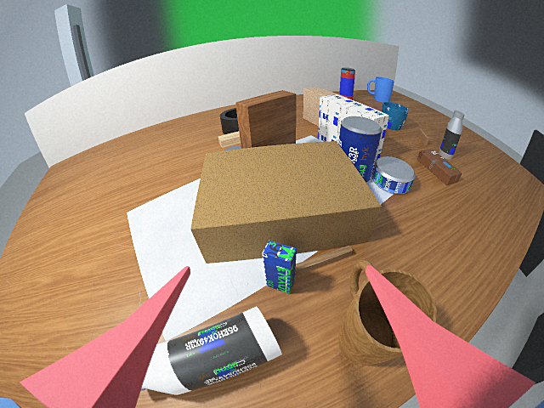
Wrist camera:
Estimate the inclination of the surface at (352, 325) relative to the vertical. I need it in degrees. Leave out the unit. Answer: 1
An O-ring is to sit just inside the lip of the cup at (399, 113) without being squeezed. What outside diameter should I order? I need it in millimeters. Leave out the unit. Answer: 76
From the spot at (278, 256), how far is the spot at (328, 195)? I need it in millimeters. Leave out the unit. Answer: 110
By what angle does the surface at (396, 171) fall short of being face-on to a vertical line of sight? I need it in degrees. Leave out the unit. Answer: 0
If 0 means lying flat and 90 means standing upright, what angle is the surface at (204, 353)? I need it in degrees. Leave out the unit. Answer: 8
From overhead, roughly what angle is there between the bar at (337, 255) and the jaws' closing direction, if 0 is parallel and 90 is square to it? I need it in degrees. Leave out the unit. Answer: 19
